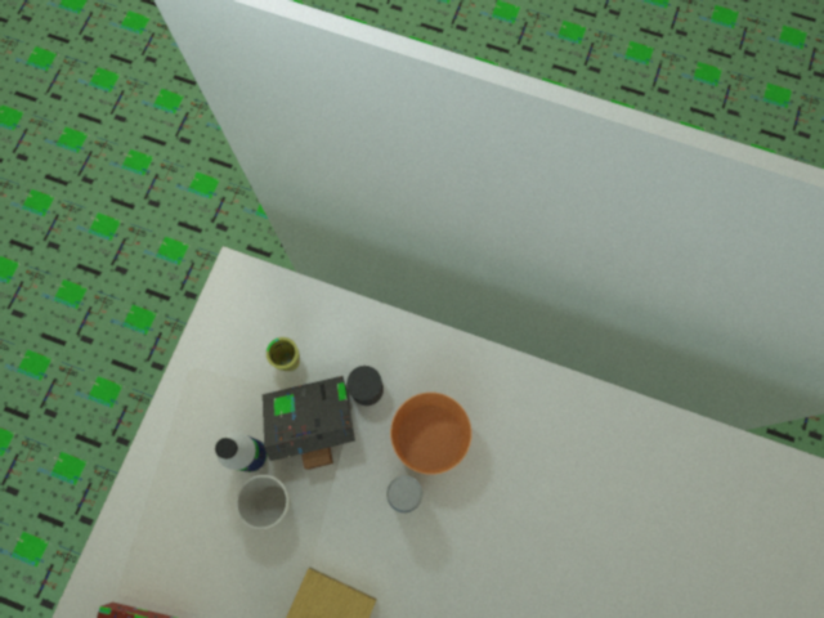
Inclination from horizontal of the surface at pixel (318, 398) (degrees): 35°
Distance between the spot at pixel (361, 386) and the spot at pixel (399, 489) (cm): 18.3 cm
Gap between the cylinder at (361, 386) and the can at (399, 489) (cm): 13.0 cm
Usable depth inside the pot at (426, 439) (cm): 8.7 cm
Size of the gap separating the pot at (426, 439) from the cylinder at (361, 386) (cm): 4.2 cm
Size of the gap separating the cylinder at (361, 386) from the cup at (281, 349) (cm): 8.6 cm
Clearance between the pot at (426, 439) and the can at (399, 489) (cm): 1.1 cm
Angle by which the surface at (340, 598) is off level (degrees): 0°
